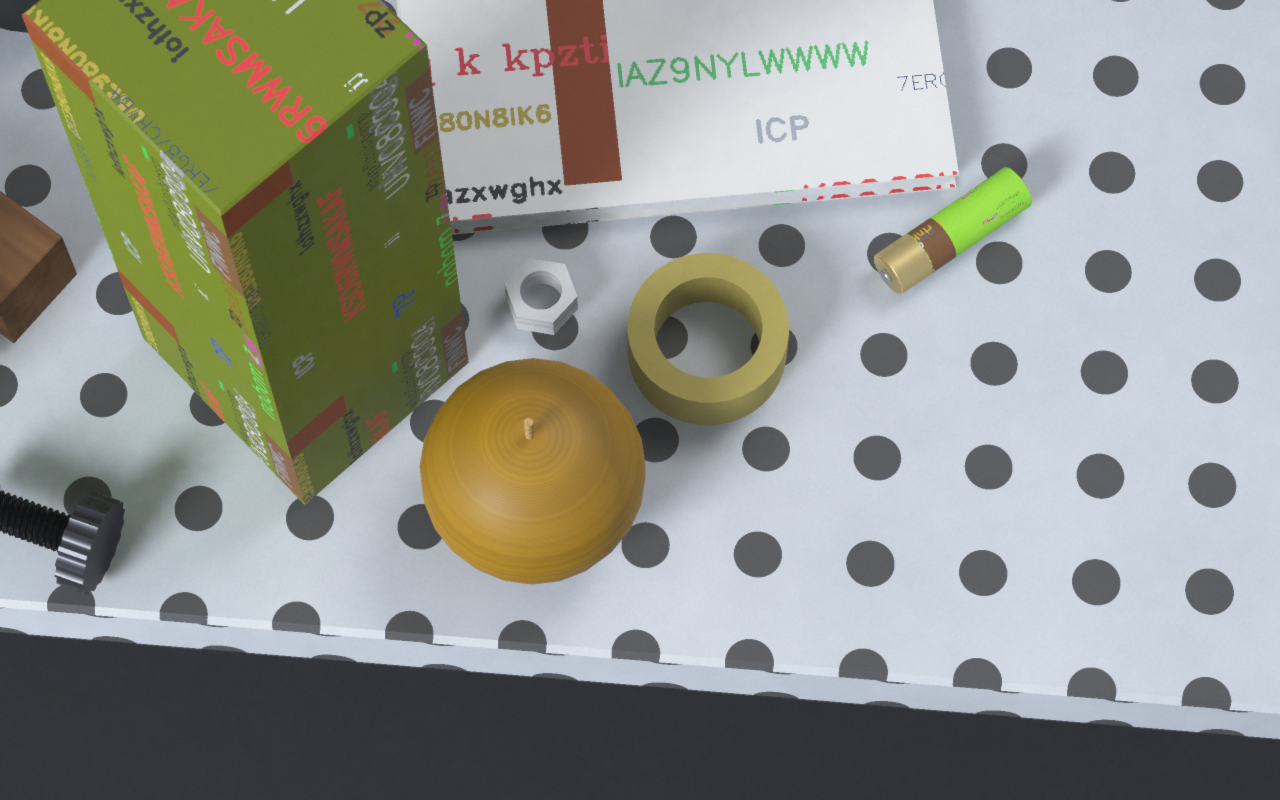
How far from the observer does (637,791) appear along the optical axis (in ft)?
5.706

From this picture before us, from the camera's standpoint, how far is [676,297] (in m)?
0.981

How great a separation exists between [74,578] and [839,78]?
10.91 inches

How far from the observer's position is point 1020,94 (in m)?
1.017

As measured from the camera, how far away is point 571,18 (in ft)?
3.330

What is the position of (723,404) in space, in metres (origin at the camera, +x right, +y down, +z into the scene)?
(0.024, 0.001, 0.963)

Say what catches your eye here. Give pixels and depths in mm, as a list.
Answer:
- battery (952, 230): 985 mm

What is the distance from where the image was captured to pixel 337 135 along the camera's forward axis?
0.790m

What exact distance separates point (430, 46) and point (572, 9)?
4.5 cm

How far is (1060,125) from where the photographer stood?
1.013 metres

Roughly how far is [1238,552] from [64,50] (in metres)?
0.382

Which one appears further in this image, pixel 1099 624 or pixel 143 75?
pixel 1099 624

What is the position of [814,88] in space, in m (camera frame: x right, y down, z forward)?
(0.053, -0.095, 1.006)

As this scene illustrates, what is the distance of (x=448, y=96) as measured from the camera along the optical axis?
1005 millimetres

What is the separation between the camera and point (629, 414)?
3.082 feet

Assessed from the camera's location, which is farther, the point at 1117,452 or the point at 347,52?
the point at 1117,452

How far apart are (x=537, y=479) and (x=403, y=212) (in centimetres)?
9.4

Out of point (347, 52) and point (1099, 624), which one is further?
point (1099, 624)
